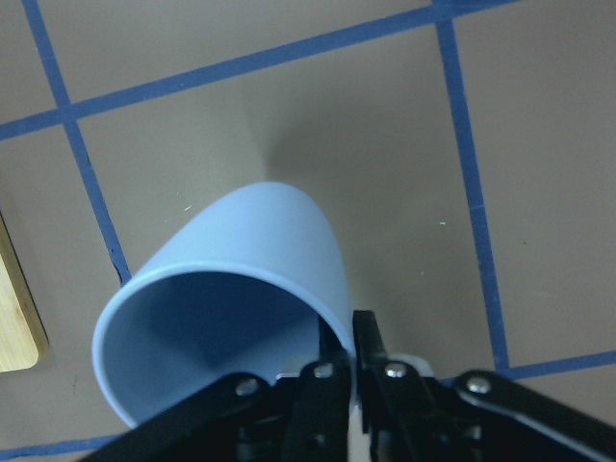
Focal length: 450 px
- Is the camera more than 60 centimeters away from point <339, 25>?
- no
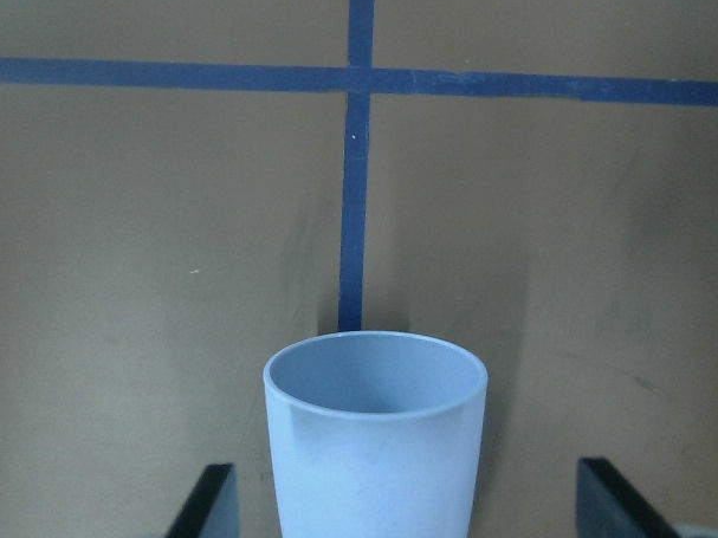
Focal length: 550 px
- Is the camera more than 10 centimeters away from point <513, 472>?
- yes
